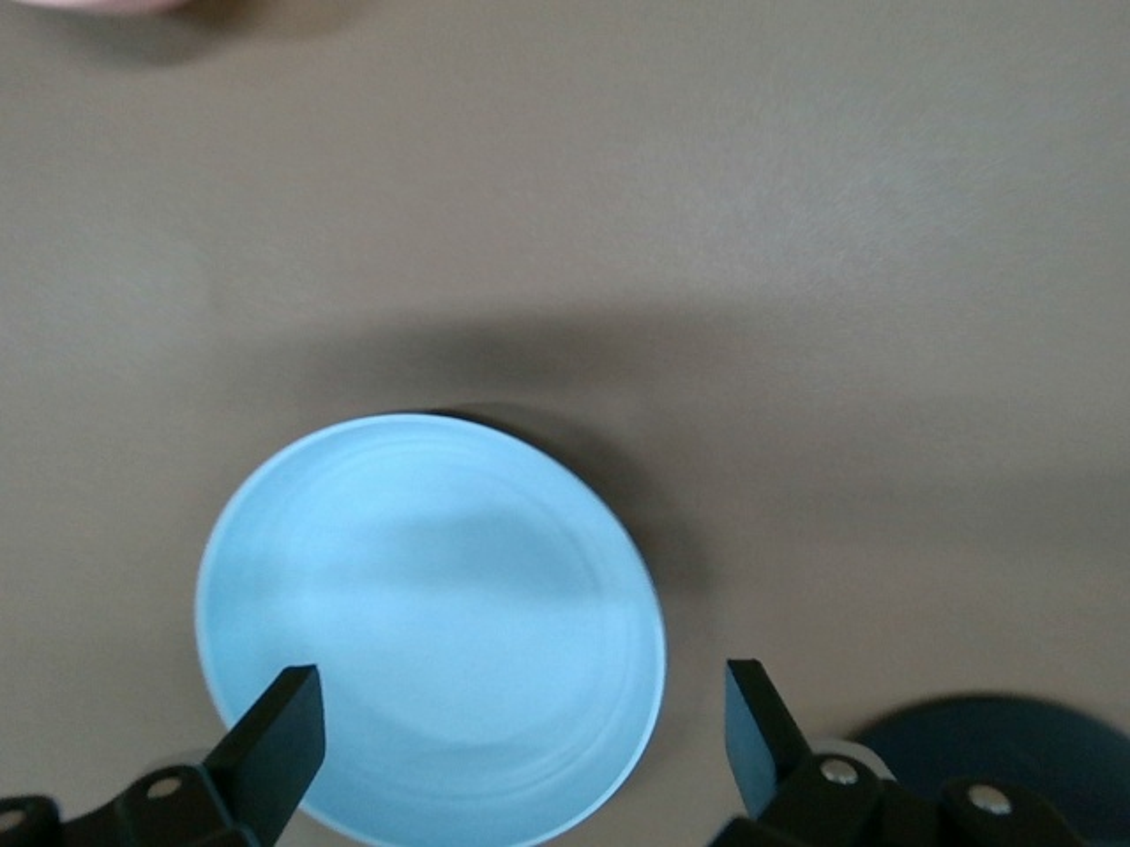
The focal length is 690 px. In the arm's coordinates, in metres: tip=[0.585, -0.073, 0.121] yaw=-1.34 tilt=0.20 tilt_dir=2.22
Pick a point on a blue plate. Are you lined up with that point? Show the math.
Blue plate: at (468, 600)
Spot straight below the gripper: (591, 521)
Gap right in the picture ≈ -0.055 m
Gap up in the picture ≈ -0.043 m
Picture right, in the arm's axes = (cos(yaw), sin(yaw)) = (cos(-1.34), sin(-1.34)) = (0.229, -0.973)
Picture up, in the arm's axes = (-sin(yaw), cos(yaw)) = (0.973, 0.229)
Move = gap right · picture right + gap up · picture up = -0.055 · (0.229, -0.973) + (-0.043) · (0.973, 0.229) = (-0.054, 0.044) m
New position = tip + move = (0.585, -0.073) + (-0.054, 0.044) = (0.531, -0.029) m
Length of the move = √((-0.054)² + 0.044²) = 0.070 m
Lined up (within 0.02 m)? 0.070 ≥ 0.02, so no
